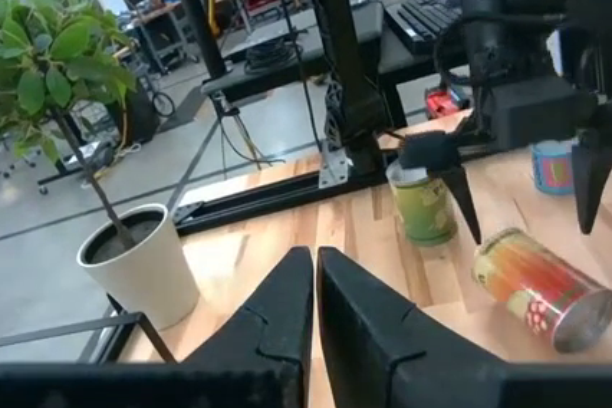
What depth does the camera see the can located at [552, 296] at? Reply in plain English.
The camera is 15.2 inches from the can located at [552, 296].
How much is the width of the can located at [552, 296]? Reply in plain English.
I'd estimate 2.6 inches.
